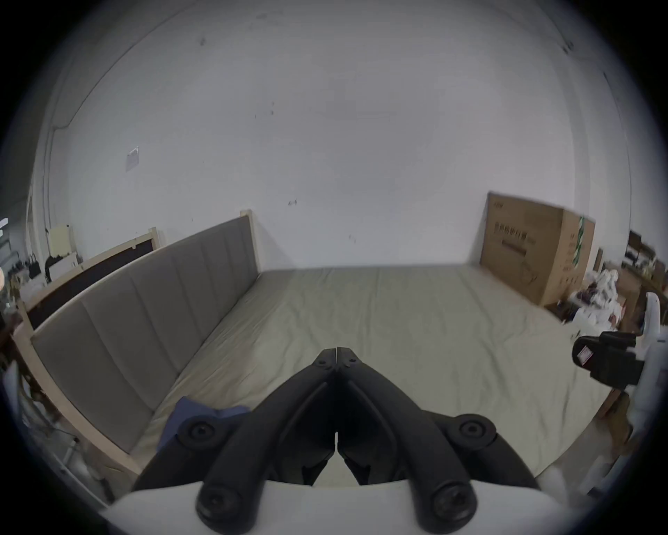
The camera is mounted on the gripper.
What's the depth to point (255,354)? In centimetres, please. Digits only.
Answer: 54.6
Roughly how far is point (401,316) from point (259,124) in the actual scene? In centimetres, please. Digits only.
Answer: 121.7
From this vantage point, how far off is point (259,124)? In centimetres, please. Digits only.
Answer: 87.4
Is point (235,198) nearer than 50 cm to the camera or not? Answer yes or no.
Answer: no
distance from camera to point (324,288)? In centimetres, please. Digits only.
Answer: 94.0
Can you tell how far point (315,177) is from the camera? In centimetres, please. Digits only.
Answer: 100.1
